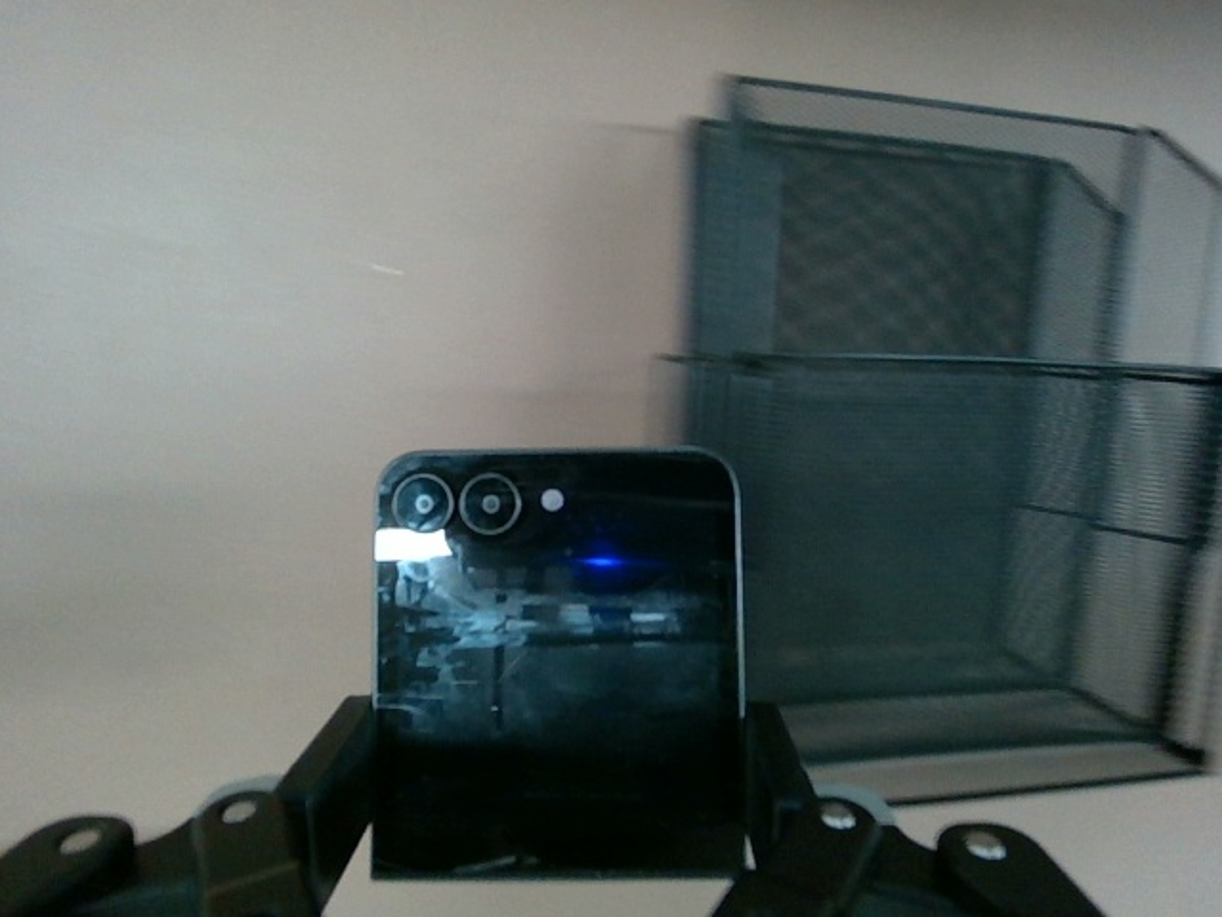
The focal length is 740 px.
1. I need the width of the phone.
roughly 7.5 cm
2. Please tell me the depth of the phone as seen from the camera.
Roughly 15.2 cm.
